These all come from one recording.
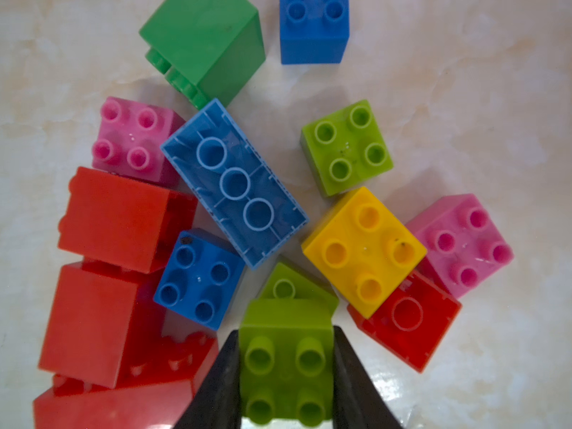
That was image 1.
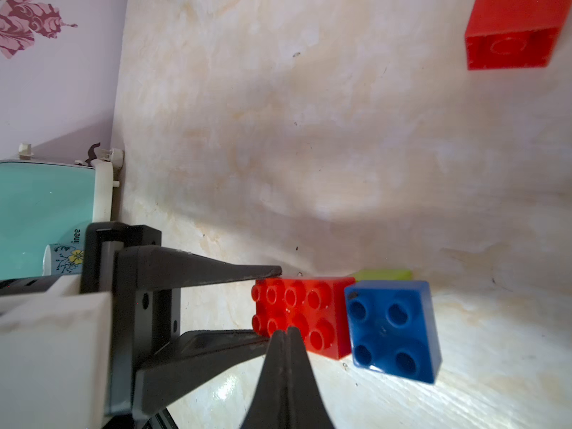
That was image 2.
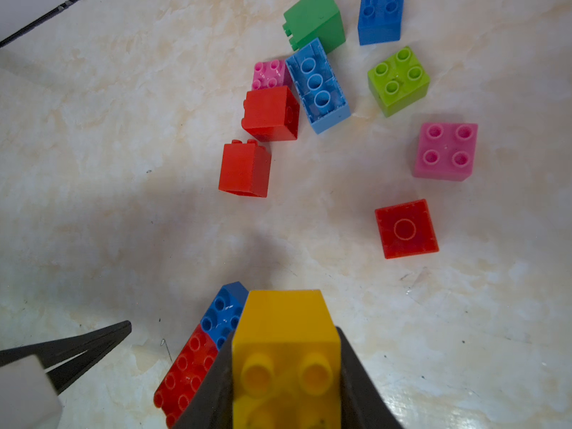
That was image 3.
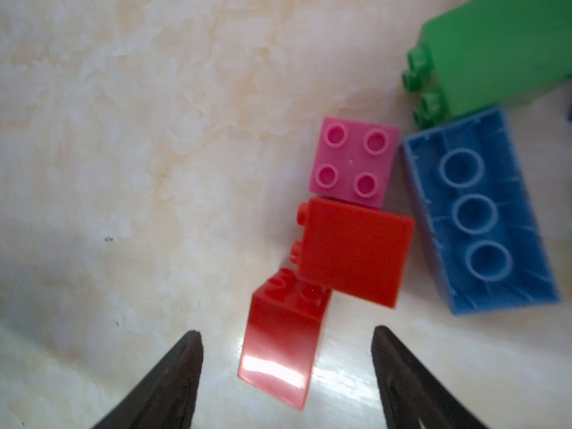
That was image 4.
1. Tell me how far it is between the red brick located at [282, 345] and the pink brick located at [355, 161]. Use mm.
79 mm
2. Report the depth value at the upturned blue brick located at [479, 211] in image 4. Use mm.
86 mm
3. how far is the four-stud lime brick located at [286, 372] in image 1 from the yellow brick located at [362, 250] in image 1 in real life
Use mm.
46 mm
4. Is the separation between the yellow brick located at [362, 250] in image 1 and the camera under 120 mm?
Yep
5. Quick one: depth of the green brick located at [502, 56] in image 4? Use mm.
72 mm
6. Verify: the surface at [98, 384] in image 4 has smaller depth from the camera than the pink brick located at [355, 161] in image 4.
Nope
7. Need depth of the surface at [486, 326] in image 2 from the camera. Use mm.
125 mm
